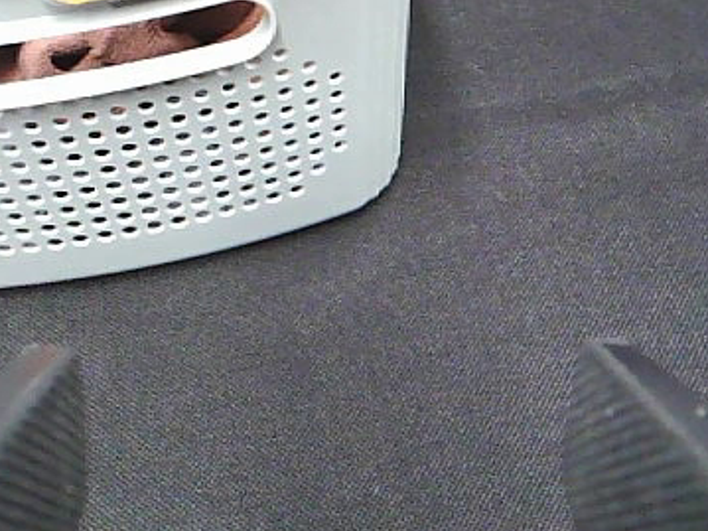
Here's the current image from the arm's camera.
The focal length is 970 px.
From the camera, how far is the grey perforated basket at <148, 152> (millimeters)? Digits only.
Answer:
356
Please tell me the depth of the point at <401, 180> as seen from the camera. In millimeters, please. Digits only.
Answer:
456
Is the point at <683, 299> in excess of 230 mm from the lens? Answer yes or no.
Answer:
Yes
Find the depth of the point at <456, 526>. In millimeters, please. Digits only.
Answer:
367
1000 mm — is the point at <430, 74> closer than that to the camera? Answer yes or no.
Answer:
Yes
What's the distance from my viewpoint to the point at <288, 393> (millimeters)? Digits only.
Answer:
397
